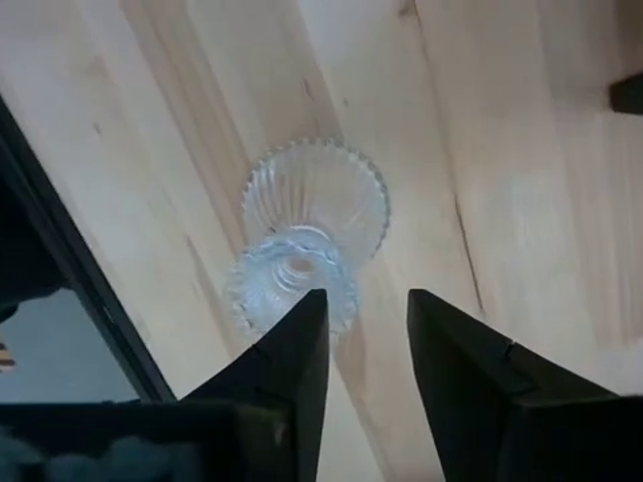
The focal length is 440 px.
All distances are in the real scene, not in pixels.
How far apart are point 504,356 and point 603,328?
191mm

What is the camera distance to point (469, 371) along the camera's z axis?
0.072 metres

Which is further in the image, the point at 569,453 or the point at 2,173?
the point at 2,173

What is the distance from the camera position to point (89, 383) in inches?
10.23

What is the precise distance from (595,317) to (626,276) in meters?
0.026

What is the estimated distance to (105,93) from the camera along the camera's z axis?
0.199m

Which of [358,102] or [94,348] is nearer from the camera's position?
[358,102]

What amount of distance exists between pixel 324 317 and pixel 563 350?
191 millimetres

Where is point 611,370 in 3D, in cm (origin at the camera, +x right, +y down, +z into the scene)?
(15.5, 6.9, 23.0)

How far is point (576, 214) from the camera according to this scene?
0.660 feet

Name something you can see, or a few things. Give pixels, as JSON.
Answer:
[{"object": "clear glass candle stick holder", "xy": [310, 234]}]

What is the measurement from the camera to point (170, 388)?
0.259 meters

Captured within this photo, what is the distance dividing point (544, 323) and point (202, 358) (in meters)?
0.184

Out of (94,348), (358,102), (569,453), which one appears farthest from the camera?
(94,348)

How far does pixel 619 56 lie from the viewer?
17.6 cm

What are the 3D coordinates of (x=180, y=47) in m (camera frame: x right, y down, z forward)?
(-0.061, -0.083, 0.190)

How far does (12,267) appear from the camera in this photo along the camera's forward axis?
235 mm

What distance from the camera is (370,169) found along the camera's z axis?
201 millimetres
